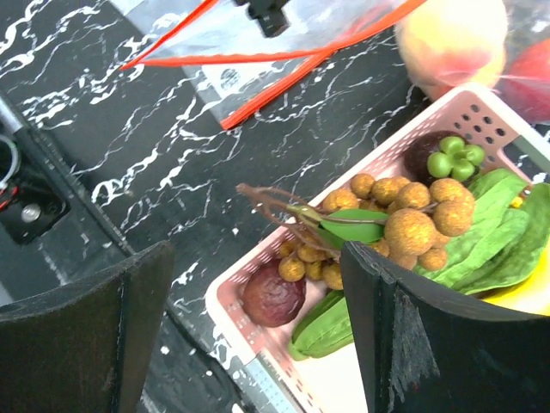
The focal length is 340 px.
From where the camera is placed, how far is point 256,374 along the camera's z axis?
249 millimetres

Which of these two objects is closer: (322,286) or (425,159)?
(425,159)

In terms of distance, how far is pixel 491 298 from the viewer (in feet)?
0.88

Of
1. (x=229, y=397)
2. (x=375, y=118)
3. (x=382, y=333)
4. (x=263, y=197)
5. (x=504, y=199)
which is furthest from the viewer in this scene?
(x=375, y=118)

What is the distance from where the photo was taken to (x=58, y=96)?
407mm

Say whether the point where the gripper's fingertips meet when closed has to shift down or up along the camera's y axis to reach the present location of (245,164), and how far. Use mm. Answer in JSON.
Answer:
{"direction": "up", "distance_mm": 66}

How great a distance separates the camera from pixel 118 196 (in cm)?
37.5

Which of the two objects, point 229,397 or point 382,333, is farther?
point 229,397

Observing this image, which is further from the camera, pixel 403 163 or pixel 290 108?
pixel 290 108

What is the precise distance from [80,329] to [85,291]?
12 mm

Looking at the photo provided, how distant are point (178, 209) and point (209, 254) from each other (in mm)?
60

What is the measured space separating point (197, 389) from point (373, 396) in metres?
0.28

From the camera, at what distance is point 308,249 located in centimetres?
26.4

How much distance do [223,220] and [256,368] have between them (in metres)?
0.16

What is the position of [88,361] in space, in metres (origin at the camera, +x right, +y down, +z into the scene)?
(-0.045, 0.037, 0.081)

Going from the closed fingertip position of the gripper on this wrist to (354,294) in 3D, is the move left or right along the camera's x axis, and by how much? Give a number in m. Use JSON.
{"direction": "right", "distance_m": 0.038}

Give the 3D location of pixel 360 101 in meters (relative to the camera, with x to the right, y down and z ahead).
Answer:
(0.095, -0.120, 0.377)

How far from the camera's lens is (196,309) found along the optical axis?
345mm

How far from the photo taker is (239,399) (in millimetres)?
327

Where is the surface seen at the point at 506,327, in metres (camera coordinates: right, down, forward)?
(0.032, 0.017, 0.047)

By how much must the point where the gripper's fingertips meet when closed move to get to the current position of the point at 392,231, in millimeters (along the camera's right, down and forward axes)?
(73, -5, 39)

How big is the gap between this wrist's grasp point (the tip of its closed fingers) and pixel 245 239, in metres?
0.21

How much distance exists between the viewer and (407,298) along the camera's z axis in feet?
0.27

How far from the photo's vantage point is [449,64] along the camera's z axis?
258 mm

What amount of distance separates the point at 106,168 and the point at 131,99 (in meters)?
0.09

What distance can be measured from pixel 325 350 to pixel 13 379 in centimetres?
26.7

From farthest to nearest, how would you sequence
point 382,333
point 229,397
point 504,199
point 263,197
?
point 229,397, point 504,199, point 263,197, point 382,333
